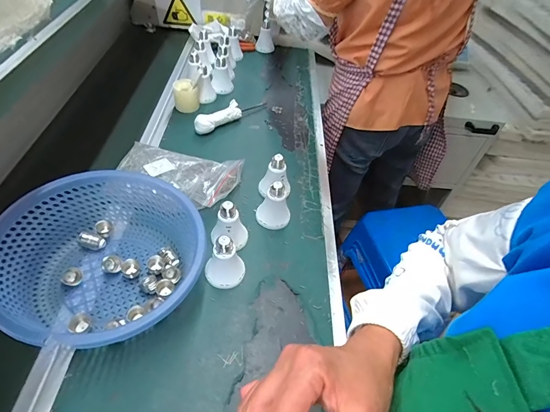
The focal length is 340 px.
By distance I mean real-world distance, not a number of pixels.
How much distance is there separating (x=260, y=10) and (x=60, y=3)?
2.575 feet

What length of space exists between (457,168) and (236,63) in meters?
0.909

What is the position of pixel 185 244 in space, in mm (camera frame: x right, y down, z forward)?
(-148, 64, 565)

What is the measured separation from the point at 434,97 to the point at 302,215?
0.494 metres

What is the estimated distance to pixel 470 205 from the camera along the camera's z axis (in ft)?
4.759

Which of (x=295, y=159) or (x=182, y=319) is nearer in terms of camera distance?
(x=182, y=319)

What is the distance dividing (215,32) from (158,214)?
79.3cm

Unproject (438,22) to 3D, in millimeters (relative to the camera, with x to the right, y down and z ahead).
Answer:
(350, -391, 727)

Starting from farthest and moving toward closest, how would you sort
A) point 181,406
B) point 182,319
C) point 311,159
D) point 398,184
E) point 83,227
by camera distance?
1. point 398,184
2. point 311,159
3. point 83,227
4. point 182,319
5. point 181,406

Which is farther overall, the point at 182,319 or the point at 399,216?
the point at 399,216

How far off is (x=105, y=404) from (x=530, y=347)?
18.21 inches

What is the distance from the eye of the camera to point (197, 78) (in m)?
0.843

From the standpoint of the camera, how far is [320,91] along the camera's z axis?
1.047m

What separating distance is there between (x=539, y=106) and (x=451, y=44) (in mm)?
645

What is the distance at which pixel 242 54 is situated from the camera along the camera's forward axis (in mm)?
1103

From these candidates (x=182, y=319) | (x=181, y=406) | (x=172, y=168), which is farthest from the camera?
(x=172, y=168)

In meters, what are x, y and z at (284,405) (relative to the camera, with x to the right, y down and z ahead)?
(0.006, 0.118, 0.202)

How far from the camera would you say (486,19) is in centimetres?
141.3

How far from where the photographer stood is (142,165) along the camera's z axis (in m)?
0.661

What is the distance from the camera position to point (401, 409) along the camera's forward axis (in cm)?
23.3

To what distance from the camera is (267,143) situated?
82.6cm

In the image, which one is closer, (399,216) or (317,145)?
(317,145)

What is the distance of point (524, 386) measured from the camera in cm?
16.8
